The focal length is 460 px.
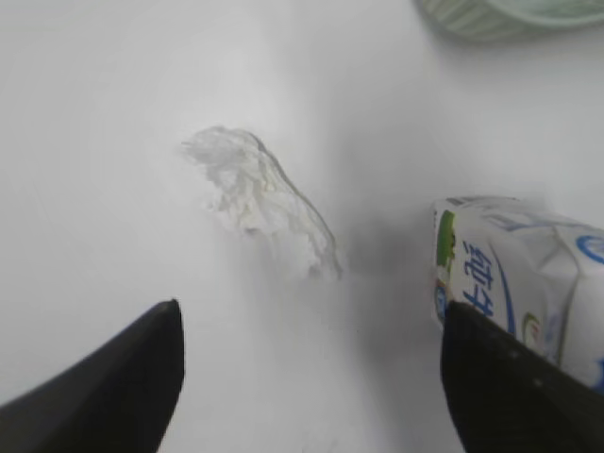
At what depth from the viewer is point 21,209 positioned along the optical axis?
0.24m

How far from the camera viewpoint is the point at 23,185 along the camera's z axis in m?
0.24

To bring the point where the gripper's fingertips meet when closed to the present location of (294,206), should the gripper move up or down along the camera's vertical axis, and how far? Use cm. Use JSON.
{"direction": "up", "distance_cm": 3.6}

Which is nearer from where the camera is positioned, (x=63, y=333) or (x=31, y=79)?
(x=31, y=79)

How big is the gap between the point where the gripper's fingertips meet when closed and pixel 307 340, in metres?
0.13

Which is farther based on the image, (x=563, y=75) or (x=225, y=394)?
(x=225, y=394)

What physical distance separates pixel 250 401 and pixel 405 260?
0.380 feet

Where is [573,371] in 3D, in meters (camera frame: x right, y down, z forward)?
(0.079, 0.047, 0.138)

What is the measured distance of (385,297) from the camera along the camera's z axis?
0.797ft

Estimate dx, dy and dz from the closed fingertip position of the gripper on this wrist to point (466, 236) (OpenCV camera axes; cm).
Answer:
(6.4, -2.3, 7.0)

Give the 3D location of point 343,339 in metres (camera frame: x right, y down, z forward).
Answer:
(0.020, 0.067, 0.248)

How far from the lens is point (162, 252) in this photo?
9.59 inches

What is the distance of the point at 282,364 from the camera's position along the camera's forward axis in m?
0.25

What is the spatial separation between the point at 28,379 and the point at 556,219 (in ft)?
0.91

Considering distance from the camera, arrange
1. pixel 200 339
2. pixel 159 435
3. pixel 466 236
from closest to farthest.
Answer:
pixel 159 435 < pixel 466 236 < pixel 200 339

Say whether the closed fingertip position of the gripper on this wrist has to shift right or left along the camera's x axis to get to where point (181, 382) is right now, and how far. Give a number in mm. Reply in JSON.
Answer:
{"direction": "left", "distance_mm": 34}

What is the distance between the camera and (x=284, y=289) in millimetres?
244

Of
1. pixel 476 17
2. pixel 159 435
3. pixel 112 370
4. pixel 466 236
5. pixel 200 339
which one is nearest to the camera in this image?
pixel 112 370

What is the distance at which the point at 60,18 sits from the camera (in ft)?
0.73

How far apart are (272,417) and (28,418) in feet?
0.68

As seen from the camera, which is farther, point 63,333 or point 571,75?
point 63,333

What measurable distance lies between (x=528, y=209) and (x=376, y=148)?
0.242 feet

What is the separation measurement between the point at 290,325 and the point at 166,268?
0.07 m

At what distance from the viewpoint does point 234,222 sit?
8.65 inches

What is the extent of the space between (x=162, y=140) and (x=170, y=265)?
0.07 metres

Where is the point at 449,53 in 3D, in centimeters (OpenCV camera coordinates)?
(6.8, -7.5, 21.8)

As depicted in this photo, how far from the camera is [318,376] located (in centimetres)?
25.3
